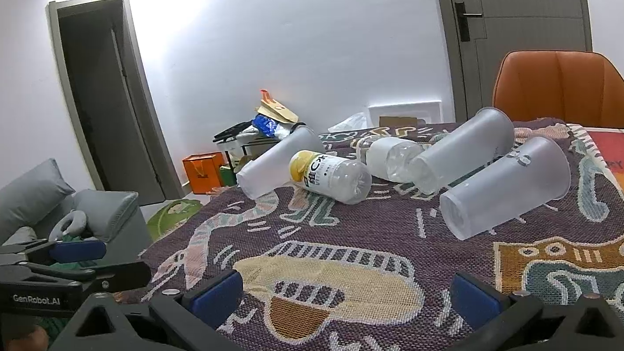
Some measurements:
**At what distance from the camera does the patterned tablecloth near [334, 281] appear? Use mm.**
317 millimeters

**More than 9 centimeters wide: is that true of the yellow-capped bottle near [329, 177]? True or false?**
false

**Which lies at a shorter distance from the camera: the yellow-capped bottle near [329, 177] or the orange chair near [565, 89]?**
the yellow-capped bottle

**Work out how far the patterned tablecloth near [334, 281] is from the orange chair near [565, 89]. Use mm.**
886 millimeters

